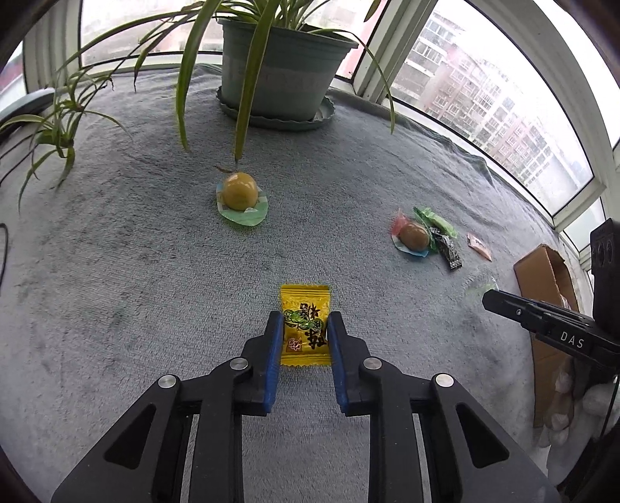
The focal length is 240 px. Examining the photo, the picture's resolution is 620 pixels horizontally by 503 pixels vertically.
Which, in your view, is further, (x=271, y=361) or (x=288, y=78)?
(x=288, y=78)

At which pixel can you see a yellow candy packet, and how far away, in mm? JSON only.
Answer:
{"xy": [306, 302], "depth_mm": 129}

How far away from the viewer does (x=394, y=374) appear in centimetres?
7.1

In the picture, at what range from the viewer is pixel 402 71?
1.027ft

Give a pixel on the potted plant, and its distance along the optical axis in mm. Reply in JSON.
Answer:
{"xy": [283, 74], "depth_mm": 175}

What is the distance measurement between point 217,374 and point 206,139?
0.696ft

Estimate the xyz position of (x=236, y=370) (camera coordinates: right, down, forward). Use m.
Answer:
(-0.024, 0.040, 0.075)

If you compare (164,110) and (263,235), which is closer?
(263,235)

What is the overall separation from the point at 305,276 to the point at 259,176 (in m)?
0.097

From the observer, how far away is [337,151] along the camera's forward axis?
0.243 m

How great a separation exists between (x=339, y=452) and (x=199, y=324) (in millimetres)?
113

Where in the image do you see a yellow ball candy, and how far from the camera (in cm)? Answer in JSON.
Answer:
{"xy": [240, 190], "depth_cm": 15.9}

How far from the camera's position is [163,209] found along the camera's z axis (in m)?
0.151

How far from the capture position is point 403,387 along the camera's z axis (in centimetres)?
6.5

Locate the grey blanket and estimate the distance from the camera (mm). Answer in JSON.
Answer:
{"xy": [155, 271], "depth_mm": 129}

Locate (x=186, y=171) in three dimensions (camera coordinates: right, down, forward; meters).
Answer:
(-0.100, -0.072, 0.174)

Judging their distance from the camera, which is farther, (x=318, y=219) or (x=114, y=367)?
(x=318, y=219)

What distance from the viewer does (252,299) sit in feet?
0.460

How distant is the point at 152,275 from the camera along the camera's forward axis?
12.7 cm

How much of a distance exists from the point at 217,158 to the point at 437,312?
23.3cm

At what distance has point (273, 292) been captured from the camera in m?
0.146
